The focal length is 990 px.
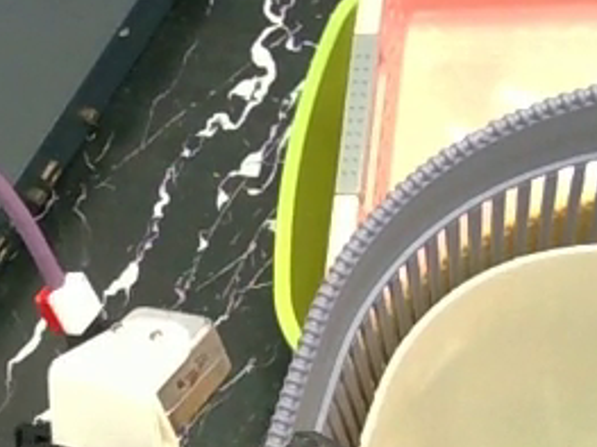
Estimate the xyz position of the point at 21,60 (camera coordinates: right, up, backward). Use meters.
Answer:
(-0.188, 0.113, -0.664)

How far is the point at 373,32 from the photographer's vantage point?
1.621 feet

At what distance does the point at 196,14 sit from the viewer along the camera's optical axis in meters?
0.723

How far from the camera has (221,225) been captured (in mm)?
630

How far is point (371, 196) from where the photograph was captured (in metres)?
0.495

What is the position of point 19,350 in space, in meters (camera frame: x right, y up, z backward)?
(-0.174, -0.079, -0.600)

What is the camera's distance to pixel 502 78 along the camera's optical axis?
569mm

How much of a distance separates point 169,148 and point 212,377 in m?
0.325

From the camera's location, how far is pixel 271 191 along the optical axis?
63.9 centimetres

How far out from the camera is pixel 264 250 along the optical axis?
618 mm

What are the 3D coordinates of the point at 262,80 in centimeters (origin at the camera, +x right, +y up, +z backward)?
(-2.8, 9.4, -68.5)

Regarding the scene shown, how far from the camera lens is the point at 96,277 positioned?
0.621 metres

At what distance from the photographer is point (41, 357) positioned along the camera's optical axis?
23.47 inches
